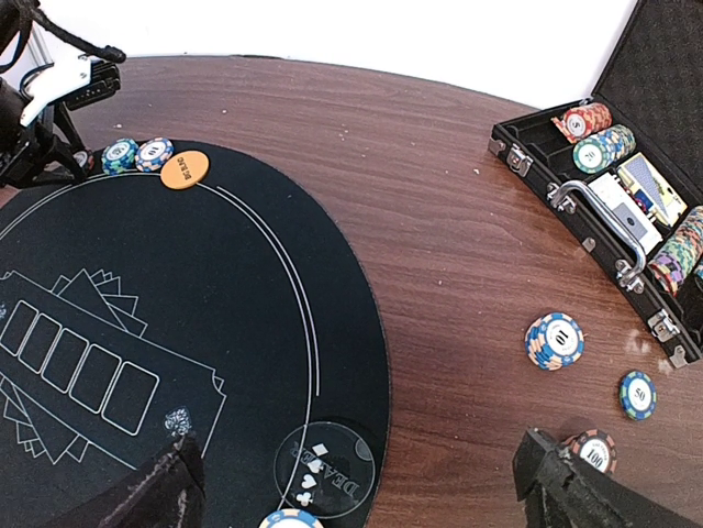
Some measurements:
### Can you tell how far point column 199, row 376 is from the camera?
22.5 cm

### Which of these two is further from the camera: point column 149, row 53, point column 279, row 495?
point column 149, row 53

### Give the 3D distance separating point column 89, row 353 and point column 138, row 425.
7.1 cm

### Can you see whether point column 180, row 43 or point column 89, row 353 is farther from the camera?
point column 180, row 43

### Which has the larger distance to the camera, point column 555, row 343 or point column 138, row 425?
point column 555, row 343

### How much is the distance from point column 279, row 495 to point column 199, row 376?
9.3 cm

